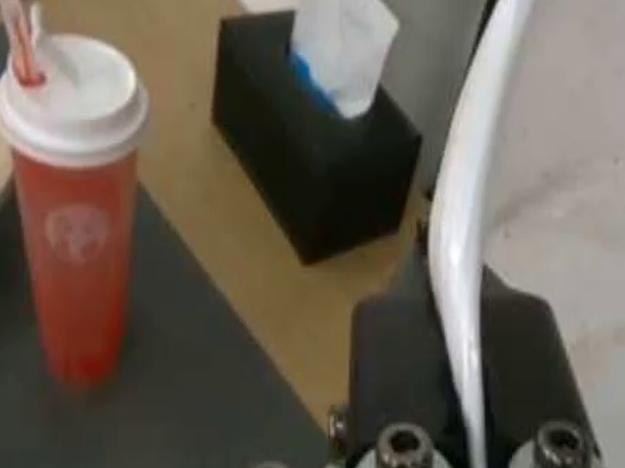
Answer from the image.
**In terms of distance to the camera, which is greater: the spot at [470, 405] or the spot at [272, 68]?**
the spot at [272, 68]

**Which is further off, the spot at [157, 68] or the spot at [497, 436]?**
the spot at [157, 68]

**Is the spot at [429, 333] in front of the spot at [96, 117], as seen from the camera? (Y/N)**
Y

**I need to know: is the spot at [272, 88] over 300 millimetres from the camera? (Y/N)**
Y

